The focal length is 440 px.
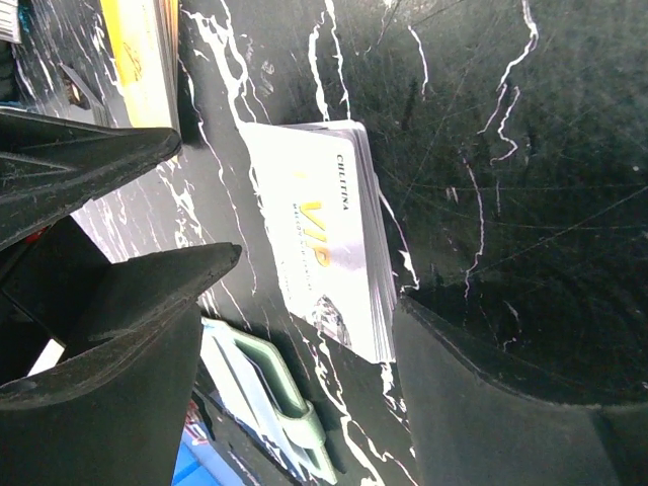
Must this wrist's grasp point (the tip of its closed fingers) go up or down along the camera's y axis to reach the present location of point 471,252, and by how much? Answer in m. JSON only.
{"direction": "up", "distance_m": 0.018}

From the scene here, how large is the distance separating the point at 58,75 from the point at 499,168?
1.294 feet

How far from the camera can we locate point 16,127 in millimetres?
168

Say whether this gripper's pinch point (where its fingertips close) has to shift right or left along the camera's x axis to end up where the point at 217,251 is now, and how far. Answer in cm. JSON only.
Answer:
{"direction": "left", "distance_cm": 4.1}

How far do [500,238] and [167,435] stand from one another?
0.314 ft

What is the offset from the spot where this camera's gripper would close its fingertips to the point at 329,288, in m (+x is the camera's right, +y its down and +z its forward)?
(0.011, -0.004, 0.018)

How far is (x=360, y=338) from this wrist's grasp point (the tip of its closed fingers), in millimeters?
31

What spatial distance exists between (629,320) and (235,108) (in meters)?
0.147

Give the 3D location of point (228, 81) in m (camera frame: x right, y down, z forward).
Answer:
(-0.038, -0.064, 0.172)

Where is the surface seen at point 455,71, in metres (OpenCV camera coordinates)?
(0.030, -0.039, 0.101)

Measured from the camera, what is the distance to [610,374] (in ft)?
0.346

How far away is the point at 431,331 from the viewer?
109 millimetres

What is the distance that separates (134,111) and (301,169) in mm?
138

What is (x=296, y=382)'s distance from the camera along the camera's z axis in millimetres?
258

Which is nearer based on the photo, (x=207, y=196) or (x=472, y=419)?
(x=472, y=419)

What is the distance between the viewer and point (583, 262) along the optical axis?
0.098 metres

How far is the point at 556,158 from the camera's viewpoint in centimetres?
9.3

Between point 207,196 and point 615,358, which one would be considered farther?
point 207,196

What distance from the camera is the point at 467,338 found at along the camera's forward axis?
10.6 cm

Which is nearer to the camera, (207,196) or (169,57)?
(169,57)

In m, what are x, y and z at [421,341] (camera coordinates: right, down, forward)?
(0.025, 0.025, 0.114)

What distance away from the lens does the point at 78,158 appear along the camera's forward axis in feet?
0.526

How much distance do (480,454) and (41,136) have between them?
0.611 feet

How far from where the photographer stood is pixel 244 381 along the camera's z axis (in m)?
0.301

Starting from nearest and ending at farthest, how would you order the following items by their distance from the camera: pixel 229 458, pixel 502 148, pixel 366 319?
pixel 502 148 → pixel 366 319 → pixel 229 458

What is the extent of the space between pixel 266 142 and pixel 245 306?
13.5cm

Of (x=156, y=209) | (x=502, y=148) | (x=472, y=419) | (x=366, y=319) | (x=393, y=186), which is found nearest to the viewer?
(x=472, y=419)
